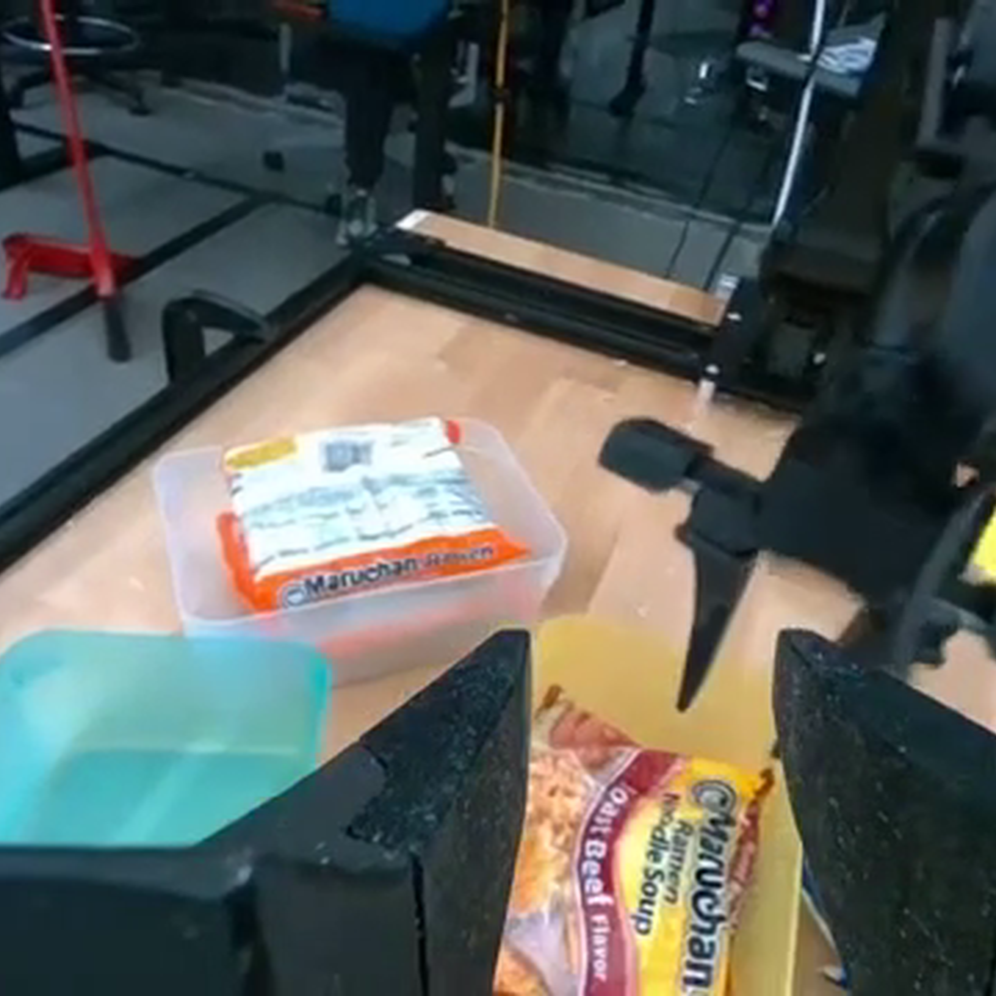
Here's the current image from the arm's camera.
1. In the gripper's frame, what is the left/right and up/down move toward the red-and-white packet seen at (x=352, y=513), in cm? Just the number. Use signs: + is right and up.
[-11.6, -9.6]
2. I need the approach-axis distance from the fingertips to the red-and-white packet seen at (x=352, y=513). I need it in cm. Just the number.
31.2
